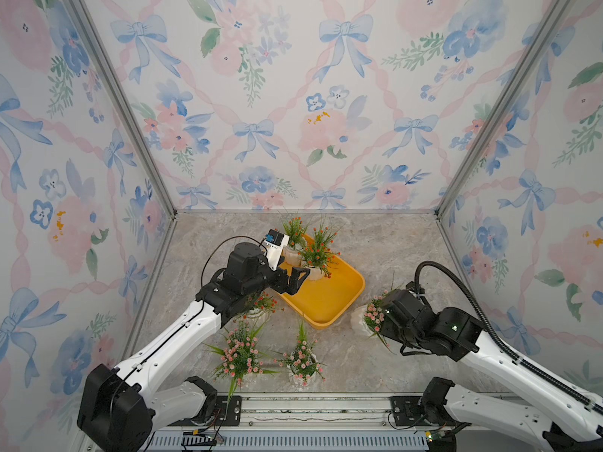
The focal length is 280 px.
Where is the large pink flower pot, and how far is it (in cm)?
(241, 357), 69.3 cm
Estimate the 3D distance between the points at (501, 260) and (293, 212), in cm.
76.9
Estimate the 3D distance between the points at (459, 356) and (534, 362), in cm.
10.5
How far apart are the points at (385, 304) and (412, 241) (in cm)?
64.0
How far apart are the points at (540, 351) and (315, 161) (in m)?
0.899
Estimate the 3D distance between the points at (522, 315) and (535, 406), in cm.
47.9
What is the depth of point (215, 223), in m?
1.188
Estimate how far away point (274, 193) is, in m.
1.197
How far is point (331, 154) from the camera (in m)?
1.055
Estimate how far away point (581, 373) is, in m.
0.659
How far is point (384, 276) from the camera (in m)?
1.031
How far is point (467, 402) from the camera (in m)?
0.604
